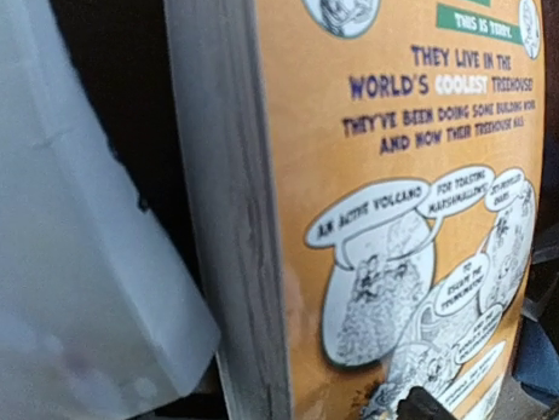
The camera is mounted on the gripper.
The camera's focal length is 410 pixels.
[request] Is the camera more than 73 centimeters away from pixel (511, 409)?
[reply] nope
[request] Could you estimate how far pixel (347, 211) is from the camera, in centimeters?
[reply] 7.8 centimeters
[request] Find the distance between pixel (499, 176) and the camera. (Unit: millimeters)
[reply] 115 millimeters
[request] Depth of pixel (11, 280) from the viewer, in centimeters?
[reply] 5.3 centimeters
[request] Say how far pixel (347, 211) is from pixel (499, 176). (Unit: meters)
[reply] 0.068 meters
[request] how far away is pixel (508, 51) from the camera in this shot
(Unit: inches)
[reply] 4.2 inches
